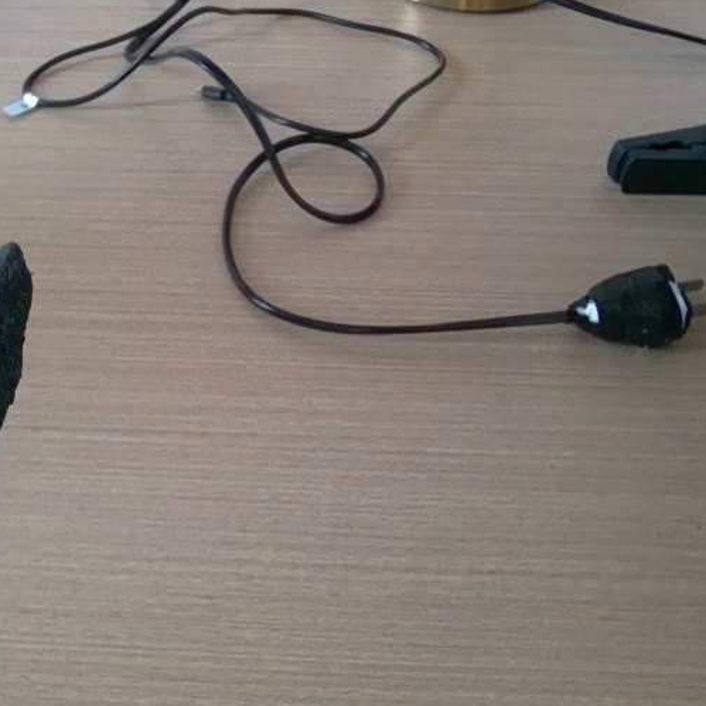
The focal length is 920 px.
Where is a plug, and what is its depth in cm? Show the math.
Position in the image: (638, 311)
Edge pixels: (623, 273), (659, 345)
Size in pixels = √((659 - 623)² + (345 - 273)²) = 80 px
Physical size ≈ 3.1 cm
Distance = focal length × physical size / size in pixels = 920 × 3.1 / 80 = 35.6 cm
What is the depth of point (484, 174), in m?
0.435
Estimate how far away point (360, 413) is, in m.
0.340
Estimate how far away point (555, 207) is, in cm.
41.8
